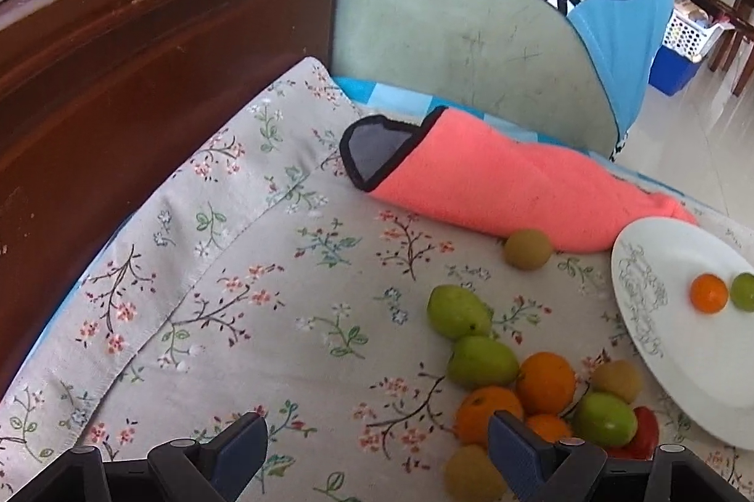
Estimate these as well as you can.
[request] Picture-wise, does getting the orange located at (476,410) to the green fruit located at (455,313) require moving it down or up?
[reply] up
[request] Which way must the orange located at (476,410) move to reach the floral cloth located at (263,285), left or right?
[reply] left
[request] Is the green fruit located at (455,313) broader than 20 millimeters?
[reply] yep
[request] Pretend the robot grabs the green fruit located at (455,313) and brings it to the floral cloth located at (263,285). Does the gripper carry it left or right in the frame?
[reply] left
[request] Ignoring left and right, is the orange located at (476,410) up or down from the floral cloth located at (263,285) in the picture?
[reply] down
